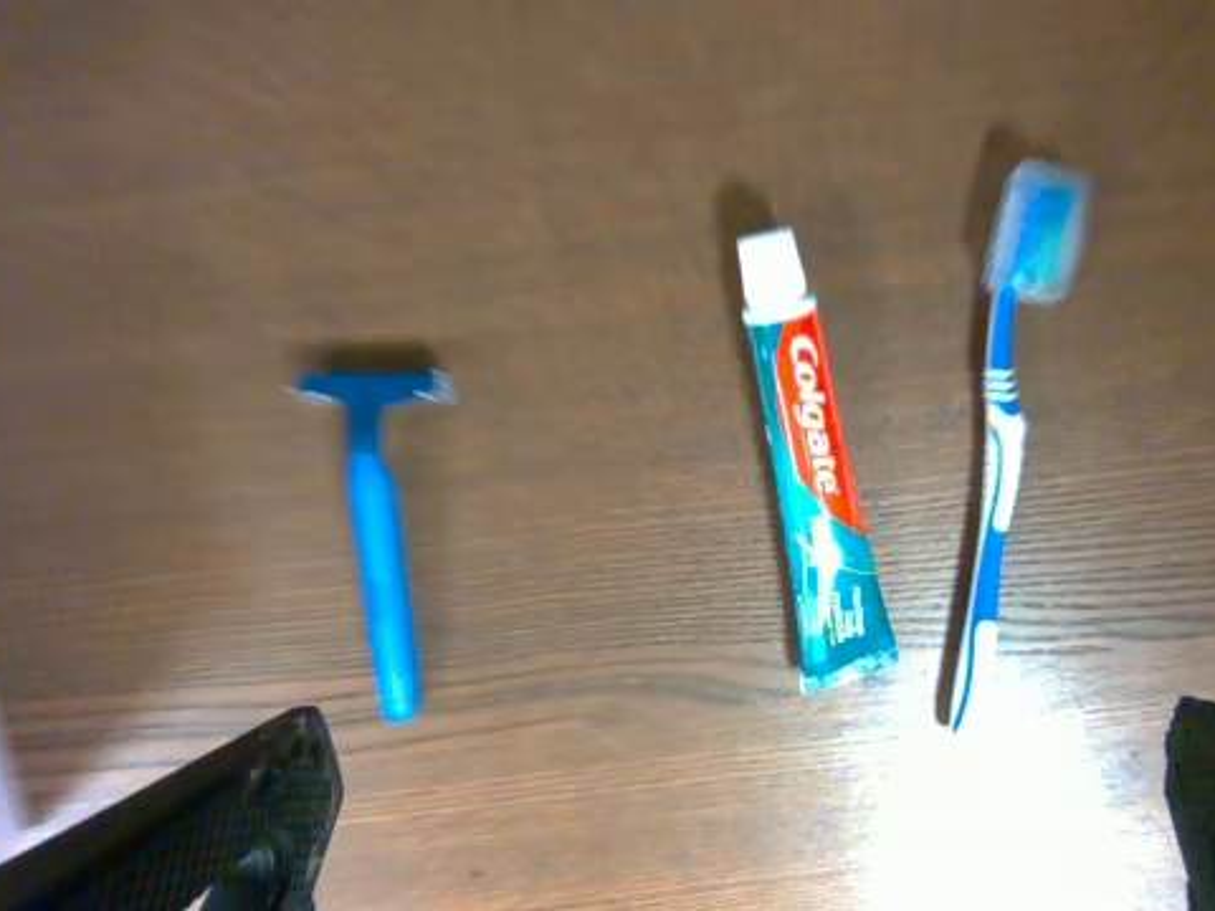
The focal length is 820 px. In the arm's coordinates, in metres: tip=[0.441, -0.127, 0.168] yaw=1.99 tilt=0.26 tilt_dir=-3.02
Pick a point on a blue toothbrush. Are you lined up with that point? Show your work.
Blue toothbrush: at (1036, 241)
Spot straight below the gripper: (691, 462)
Error right in the picture ≈ 0.101 m
Error up in the picture ≈ 0.070 m
Picture right, in the arm's axes = (cos(yaw), sin(yaw)) = (cos(1.99), sin(1.99)) = (-0.407, 0.913)
Picture up, in the arm's axes = (-sin(yaw), cos(yaw)) = (-0.913, -0.407)
Move = error right · picture right + error up · picture up = 0.101 · (-0.407, 0.913) + 0.070 · (-0.913, -0.407) = (-0.105, 0.064) m
Target = tip + move = (0.441, -0.127) + (-0.105, 0.064) = (0.336, -0.063) m
Distance to move = √((-0.105)² + 0.064²) = 0.123 m
Lined up (within 0.02 m)? 0.123 ≥ 0.02, so no
